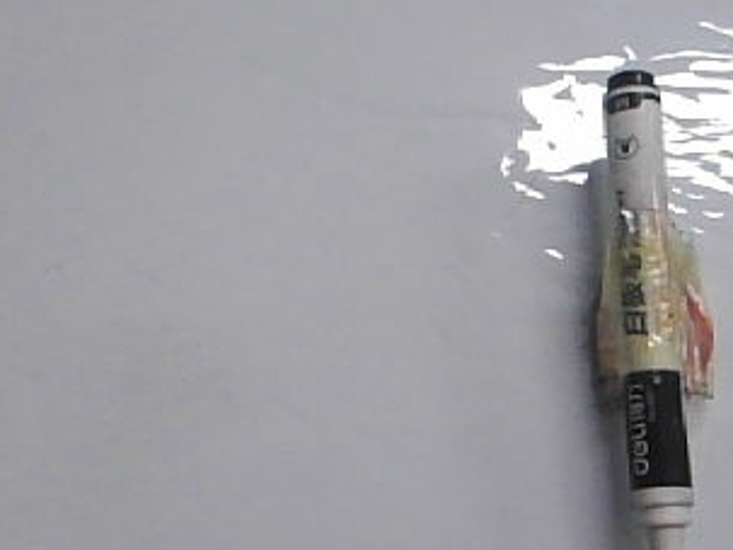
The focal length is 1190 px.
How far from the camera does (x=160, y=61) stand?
1.138 feet

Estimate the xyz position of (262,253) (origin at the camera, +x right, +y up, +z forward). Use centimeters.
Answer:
(-2.8, 0.6, 32.3)

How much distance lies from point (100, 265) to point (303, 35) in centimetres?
8.7

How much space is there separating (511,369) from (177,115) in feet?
0.386

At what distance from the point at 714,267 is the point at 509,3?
99 millimetres

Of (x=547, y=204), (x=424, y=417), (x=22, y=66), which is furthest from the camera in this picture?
(x=22, y=66)

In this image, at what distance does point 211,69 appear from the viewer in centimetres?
34.5

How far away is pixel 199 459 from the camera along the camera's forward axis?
30.4 centimetres

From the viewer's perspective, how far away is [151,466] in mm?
304

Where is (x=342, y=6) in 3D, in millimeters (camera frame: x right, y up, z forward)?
(-7, 78, 351)

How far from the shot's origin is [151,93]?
0.343m

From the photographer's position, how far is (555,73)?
0.338 m

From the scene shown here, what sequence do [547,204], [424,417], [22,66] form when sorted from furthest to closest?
1. [22,66]
2. [547,204]
3. [424,417]

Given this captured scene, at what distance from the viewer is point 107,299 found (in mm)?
321

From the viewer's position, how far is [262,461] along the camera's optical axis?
302 mm

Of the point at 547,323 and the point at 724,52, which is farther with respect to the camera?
the point at 724,52

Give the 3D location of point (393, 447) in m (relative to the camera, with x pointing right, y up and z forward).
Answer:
(0.007, -0.044, 0.302)

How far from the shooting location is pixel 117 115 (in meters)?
0.341

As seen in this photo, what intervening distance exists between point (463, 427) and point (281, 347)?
2.04 inches

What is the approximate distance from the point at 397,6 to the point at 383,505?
145mm

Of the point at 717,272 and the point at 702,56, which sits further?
the point at 702,56

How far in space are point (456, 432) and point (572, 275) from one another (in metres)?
0.053
